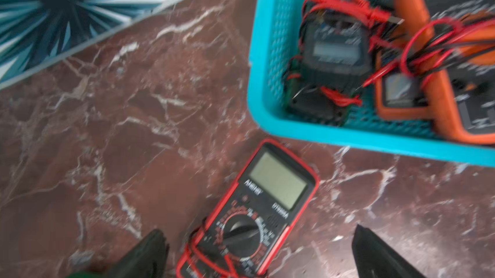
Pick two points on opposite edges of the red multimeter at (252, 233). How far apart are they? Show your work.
Real size ≈ 8.5 cm
Edges: (216, 206), (277, 252)
Size in pixels = sqrt((277 - 216)^2 + (252 - 206)^2) = 76 px
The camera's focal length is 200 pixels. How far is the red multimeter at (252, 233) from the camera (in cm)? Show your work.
Distance from the camera = focal length * real size / size in pixels = 200 * 8.5 / 76 = 22.4 cm
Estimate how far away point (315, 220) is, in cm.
25.4
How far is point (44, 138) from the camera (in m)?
0.31
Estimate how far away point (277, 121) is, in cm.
17.2
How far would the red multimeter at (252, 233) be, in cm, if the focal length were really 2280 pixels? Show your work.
Distance from the camera = focal length * real size / size in pixels = 2280 * 8.5 / 76 = 255.0 cm
